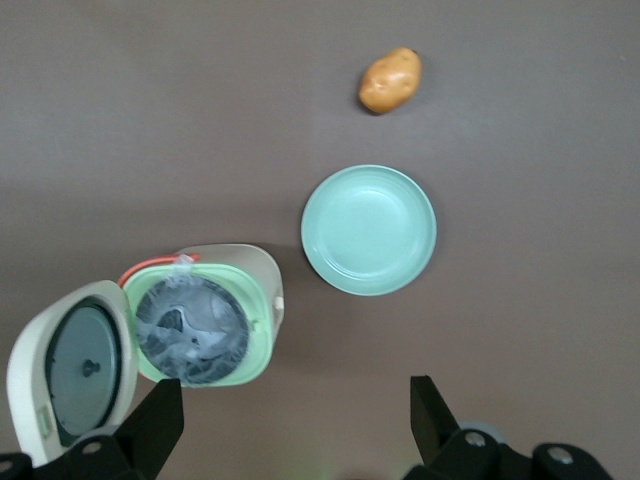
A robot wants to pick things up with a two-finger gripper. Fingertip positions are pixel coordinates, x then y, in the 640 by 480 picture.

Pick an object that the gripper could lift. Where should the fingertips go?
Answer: [[373, 55], [406, 110]]

